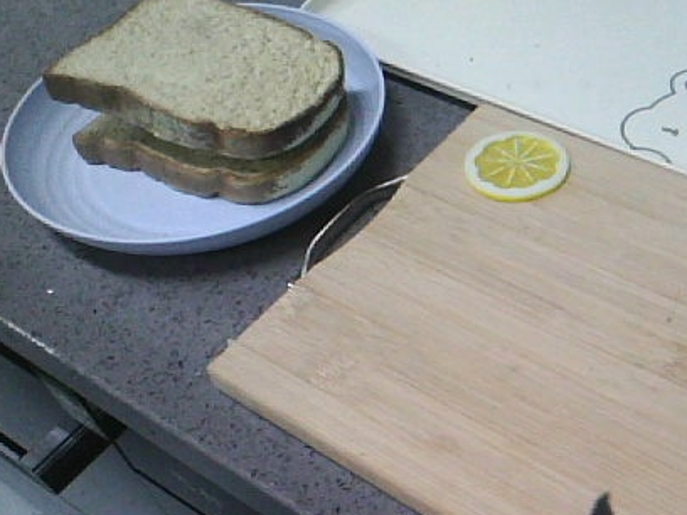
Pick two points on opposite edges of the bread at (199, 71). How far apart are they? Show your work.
Physical size ≈ 14.4 cm
Endpoints: (94, 37), (332, 116)
Size in the image = √((332 - 94)² + (116 - 37)²) = 251 px
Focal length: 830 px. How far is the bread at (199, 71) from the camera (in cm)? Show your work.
Distance from the camera = focal length · physical size / size in the image = 830 · 14.4 / 251 = 47.6 cm
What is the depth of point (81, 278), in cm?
45.8
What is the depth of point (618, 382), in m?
0.37
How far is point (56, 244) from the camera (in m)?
0.48
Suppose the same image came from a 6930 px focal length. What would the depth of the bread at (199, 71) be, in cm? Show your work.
Distance from the camera = focal length · physical size / size in the image = 6930 · 14.4 / 251 = 397.6 cm
